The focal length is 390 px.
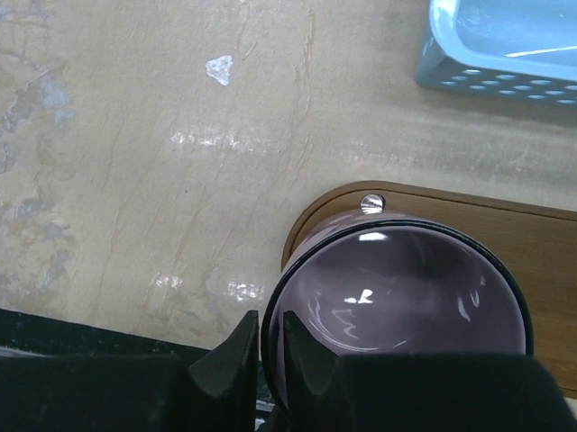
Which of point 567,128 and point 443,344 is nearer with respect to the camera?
point 443,344

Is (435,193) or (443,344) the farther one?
(435,193)

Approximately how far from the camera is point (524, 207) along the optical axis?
0.688 ft

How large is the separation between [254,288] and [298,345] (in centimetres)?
15.1

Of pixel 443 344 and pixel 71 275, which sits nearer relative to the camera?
pixel 443 344

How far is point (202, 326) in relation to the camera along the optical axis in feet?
0.843

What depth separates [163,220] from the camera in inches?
9.84

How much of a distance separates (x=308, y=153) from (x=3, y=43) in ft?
0.683

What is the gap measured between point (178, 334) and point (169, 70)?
17.0 centimetres

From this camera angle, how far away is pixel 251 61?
0.767ft

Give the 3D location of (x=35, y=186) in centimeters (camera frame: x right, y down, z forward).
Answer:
(-16.8, -1.9, 25.4)

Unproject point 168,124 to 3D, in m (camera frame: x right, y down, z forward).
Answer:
(-0.075, -0.057, 0.242)

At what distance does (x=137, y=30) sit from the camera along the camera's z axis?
0.776 ft

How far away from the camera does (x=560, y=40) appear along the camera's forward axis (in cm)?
21.7

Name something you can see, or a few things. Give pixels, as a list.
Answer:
- purple cup (398, 288)

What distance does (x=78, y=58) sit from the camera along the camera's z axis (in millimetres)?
241

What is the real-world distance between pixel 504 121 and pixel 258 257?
166 millimetres

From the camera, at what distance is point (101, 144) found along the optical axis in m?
0.247
